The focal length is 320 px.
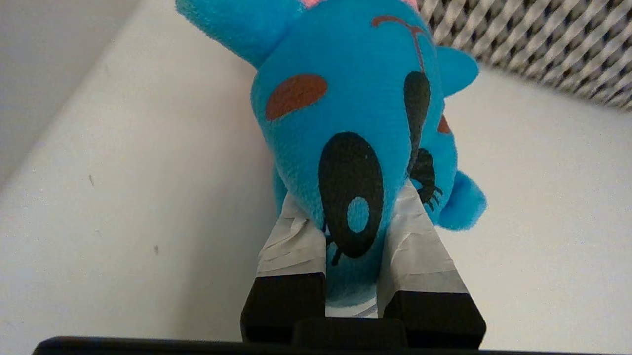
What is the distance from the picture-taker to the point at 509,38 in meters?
0.345

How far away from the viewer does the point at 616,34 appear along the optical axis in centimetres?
32.9

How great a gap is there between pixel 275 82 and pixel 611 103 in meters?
0.465

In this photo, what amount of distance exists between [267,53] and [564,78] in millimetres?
401

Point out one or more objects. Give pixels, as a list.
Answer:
- shelf board (124, 197)
- teal-blue toy (355, 118)

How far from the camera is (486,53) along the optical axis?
0.358 m

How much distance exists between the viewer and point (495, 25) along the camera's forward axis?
0.337 metres

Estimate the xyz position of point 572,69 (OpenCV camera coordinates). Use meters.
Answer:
(0.290, -0.128, 0.360)

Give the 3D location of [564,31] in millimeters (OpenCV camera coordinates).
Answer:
(261, -159, 335)

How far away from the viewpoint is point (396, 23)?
0.111 meters

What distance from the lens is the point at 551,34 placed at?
1.108 ft

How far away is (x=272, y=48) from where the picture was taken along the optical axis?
0.381 feet

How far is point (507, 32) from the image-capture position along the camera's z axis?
0.341 m
